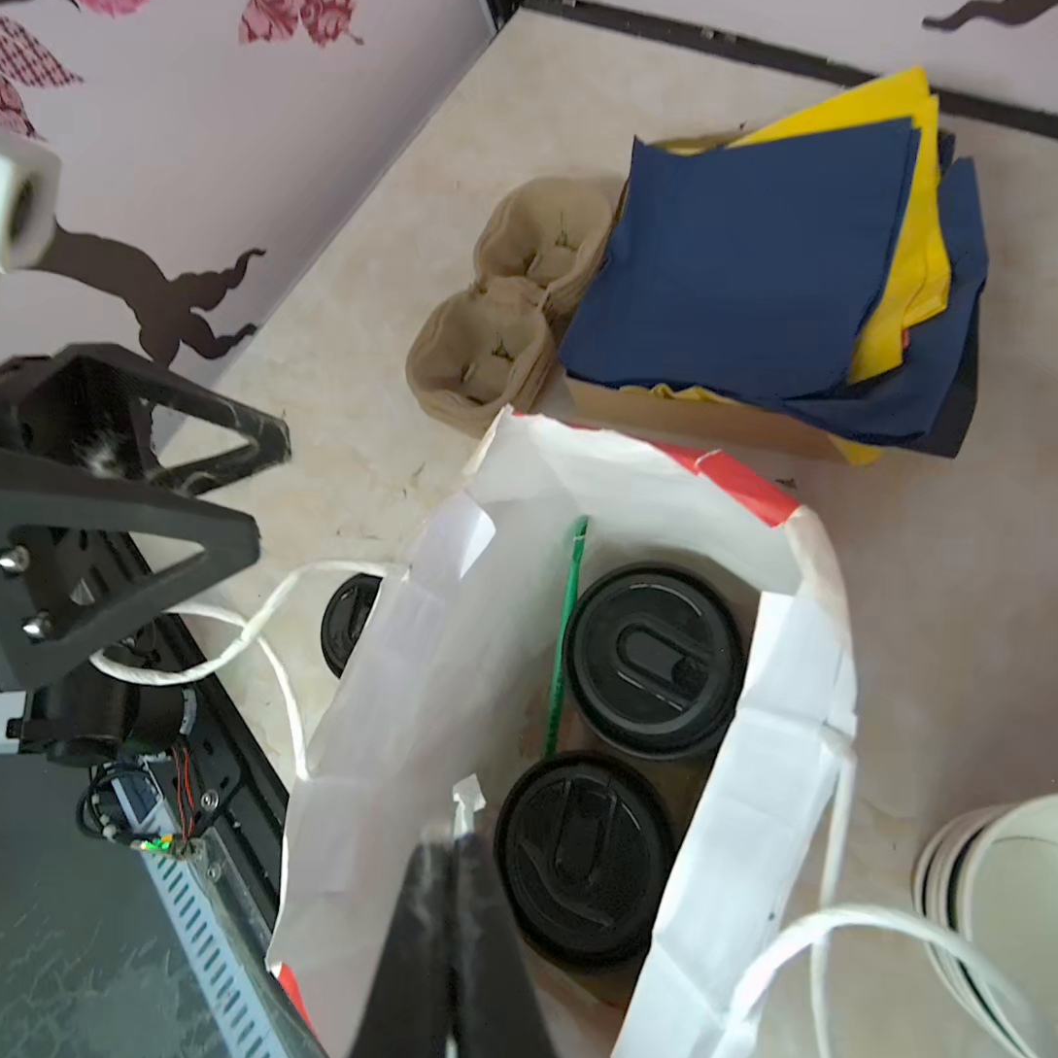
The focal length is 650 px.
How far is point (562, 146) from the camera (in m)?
0.64
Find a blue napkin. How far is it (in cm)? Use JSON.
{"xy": [738, 285], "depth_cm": 46.3}
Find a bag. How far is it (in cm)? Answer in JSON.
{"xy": [440, 702], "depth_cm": 29.1}
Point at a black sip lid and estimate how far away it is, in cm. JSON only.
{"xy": [654, 645], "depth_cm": 30.7}
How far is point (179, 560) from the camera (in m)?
0.21
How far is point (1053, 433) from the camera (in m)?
0.39
